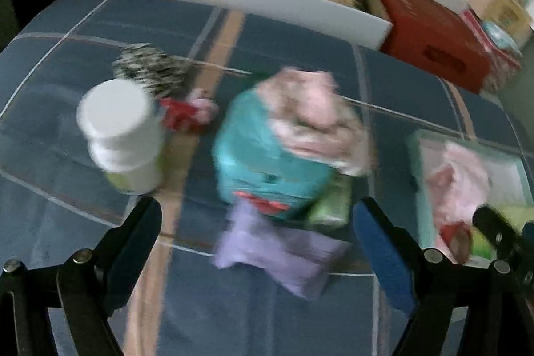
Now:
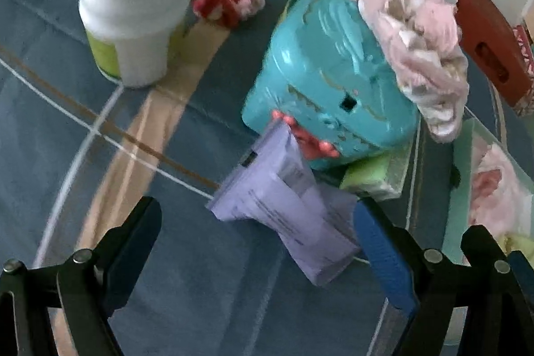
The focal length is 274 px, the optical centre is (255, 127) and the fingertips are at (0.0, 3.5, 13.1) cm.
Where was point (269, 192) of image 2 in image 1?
[242, 243]
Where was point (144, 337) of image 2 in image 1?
out of view
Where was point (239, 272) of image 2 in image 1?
[245, 301]
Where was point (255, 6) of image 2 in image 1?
[211, 114]
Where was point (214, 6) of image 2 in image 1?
[182, 121]
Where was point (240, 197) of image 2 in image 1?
[229, 251]
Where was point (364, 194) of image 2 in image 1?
[321, 226]
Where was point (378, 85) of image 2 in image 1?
[289, 159]
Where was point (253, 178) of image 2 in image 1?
[231, 236]
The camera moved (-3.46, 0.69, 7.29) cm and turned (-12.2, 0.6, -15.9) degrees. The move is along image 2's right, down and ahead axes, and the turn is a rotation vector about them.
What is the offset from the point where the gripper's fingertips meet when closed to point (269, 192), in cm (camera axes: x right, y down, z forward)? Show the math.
Same point in image 1: (242, 243)
Lens distortion: small
Corrected for the turn = (242, 243) rotated by (12.2, -0.6, 15.9) degrees = (218, 172)
Shift in x = 218 − 269 = -51 px
Pixels from centre = 218 − 255 = -37 px
Depth = (focal length × move right − pixels from centre × move ahead) / shift = (274 × (-3.46) − (-37) × 7.29) / (-51) = (-948.04 − (-269.73)) / (-51) = -678.31 / (-51) = 13.3 cm
Right of the camera = (x − centre x) × depth / focal length = (269 − 255) × 13.3 / 274 = 0.7 cm
Down from the camera = (y − centre y) × depth / focal length = (192 − 127) × 13.3 / 274 = 3.2 cm
Offset = (right, down, depth) − fingertips = (0.7, 3.2, 13.3) − (0.0, 3.5, 13.1) = (0.7, -0.3, 0.2) cm
Would the fingertips close on that exact spot? yes
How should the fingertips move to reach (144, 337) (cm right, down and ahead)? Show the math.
Same point in image 1: out of view, so can't triangulate
Depth by eye ≈ 11.4 cm
Right of the camera ≈ -6.4 cm
Down from the camera ≈ 12.2 cm
Offset = (right, down, depth) − fingertips = (-6.4, 12.2, 11.4) − (0.0, 3.5, 13.1) = (-6.4, 8.7, -1.7) cm
Would the fingertips close on that exact spot? no
